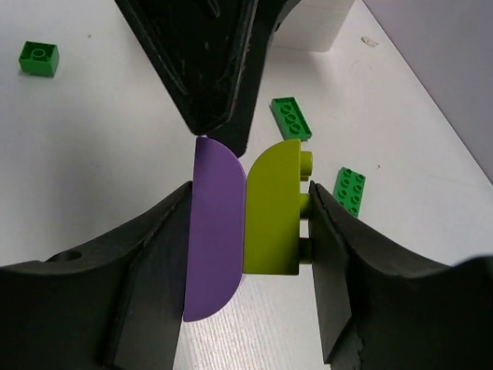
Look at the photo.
Input: Robot gripper fingers open to 4.5 centimetres: is the purple lego seen at (216, 244) narrow enough to fit between them? Yes or no?
Output: yes
Input: what's the camera-frame offset from the yellow-green curved lego seen at (275, 204) to the purple lego seen at (216, 244) (left/right, up/down, forward/back)?
Output: left by 2.0 centimetres, down by 1.3 centimetres, back by 0.4 centimetres
